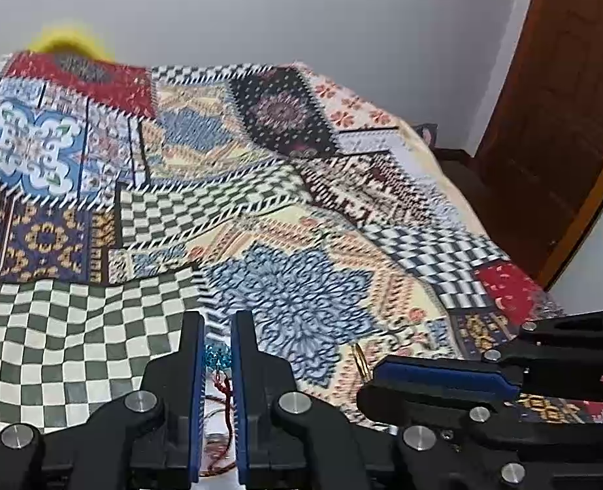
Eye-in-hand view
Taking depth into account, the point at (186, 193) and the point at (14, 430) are 41 centimetres apart.
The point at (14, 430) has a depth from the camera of 6 centimetres.
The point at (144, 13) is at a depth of 104 centimetres.
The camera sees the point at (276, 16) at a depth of 124 centimetres.
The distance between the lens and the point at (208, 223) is 38 centimetres.
